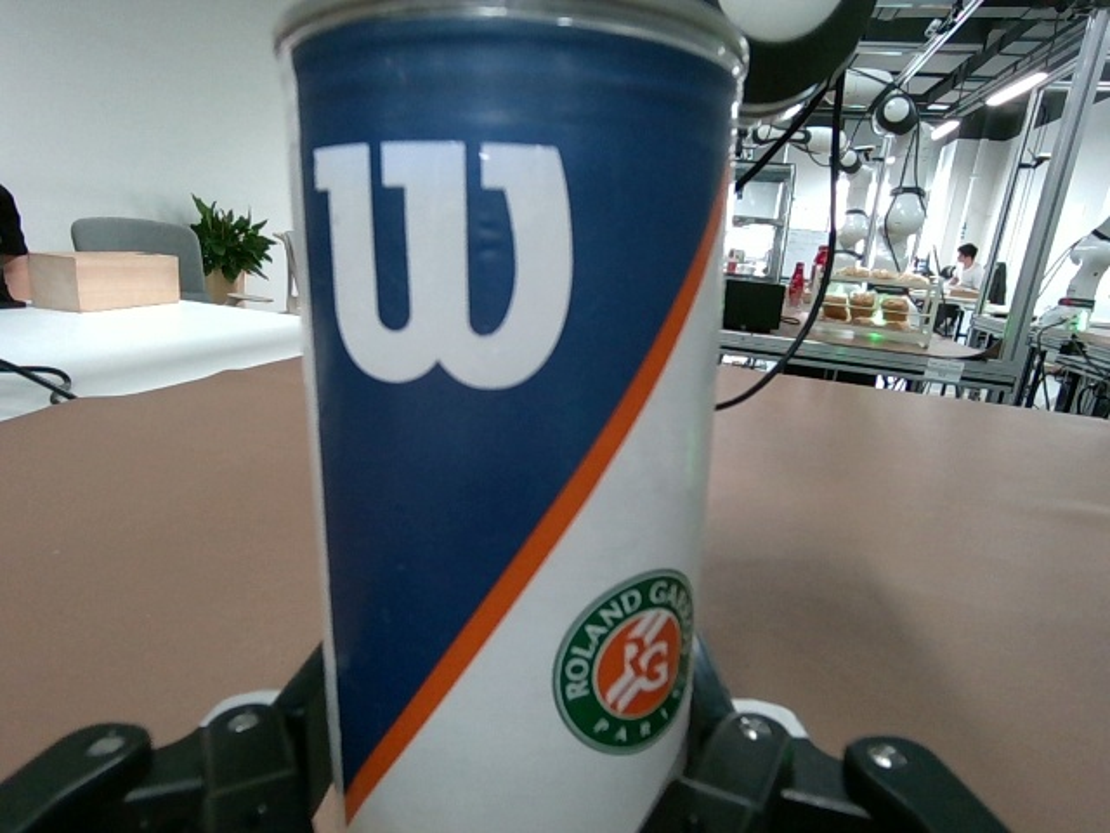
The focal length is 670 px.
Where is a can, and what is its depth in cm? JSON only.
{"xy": [510, 165], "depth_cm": 7.3}
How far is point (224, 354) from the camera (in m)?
0.908
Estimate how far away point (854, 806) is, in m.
0.099
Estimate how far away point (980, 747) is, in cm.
27.5
